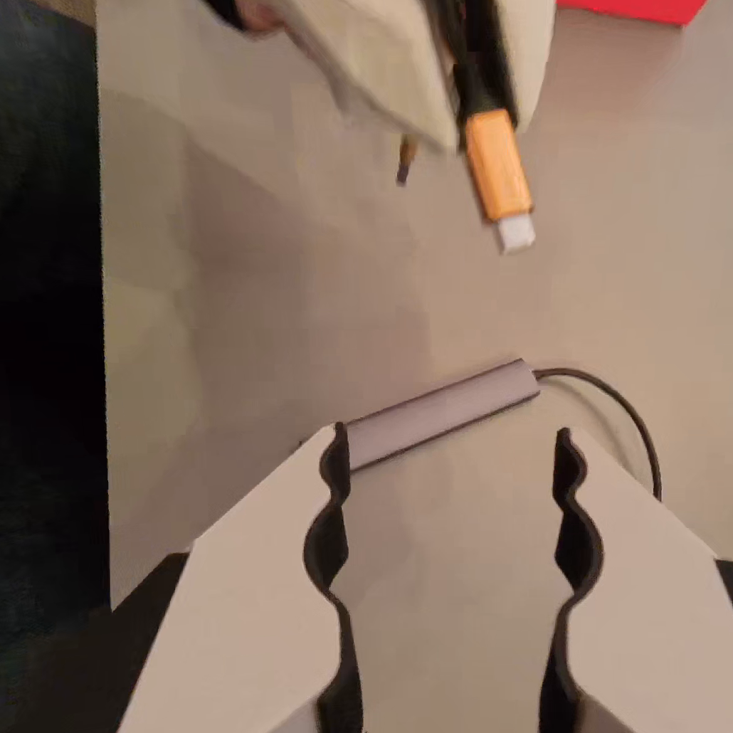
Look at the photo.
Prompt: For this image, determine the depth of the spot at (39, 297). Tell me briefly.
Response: Relative to the camera, the spot at (39, 297) sits at a depth of 0.370 m.

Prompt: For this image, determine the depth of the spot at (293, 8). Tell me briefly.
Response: Relative to the camera, the spot at (293, 8) sits at a depth of 0.135 m.

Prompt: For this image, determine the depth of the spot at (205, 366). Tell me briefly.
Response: Relative to the camera, the spot at (205, 366) sits at a depth of 0.270 m.

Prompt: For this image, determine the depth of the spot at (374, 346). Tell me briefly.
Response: Relative to the camera, the spot at (374, 346) sits at a depth of 0.289 m.

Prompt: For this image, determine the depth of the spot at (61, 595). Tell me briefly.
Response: Relative to the camera, the spot at (61, 595) sits at a depth of 0.261 m.

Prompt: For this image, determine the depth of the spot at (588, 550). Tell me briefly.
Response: Relative to the camera, the spot at (588, 550) sits at a depth of 0.088 m.

